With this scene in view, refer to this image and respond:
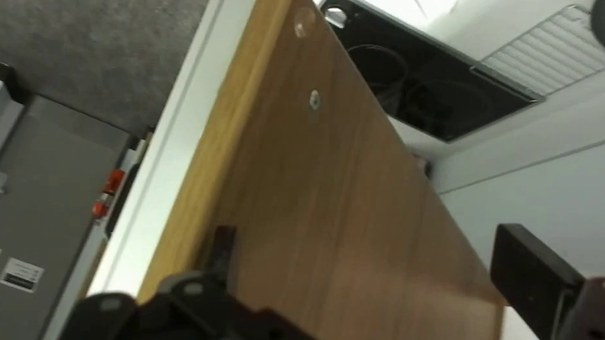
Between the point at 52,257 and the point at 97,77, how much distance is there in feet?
5.339

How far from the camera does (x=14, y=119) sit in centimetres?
438.6

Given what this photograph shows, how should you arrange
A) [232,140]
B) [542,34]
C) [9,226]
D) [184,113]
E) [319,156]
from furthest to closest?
1. [9,226]
2. [184,113]
3. [542,34]
4. [319,156]
5. [232,140]

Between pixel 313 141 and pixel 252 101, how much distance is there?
4.1 cm

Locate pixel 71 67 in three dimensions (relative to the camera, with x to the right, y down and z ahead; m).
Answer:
(-1.904, -0.848, 3.813)

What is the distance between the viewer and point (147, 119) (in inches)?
172.60

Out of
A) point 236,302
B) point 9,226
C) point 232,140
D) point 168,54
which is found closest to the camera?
point 236,302

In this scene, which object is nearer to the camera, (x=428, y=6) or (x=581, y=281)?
(x=581, y=281)

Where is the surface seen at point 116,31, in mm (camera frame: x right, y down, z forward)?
(-1247, -930, 3132)

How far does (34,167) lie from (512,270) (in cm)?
484.3

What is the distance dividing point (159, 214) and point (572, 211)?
1255 mm

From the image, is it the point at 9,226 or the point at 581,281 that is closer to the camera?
the point at 581,281

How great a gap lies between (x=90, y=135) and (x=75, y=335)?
4.911m

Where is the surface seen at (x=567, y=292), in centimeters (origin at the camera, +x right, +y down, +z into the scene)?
(6.7, 3.2, 12.6)

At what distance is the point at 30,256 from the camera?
3983mm

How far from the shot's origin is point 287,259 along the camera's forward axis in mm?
184

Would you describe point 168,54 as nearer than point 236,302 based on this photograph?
No

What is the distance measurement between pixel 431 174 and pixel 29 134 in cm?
419.6

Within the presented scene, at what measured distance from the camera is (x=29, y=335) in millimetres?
3771

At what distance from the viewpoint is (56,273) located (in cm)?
399.8

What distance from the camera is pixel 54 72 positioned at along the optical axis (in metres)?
4.003

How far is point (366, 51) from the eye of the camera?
1053mm

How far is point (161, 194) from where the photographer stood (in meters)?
1.703
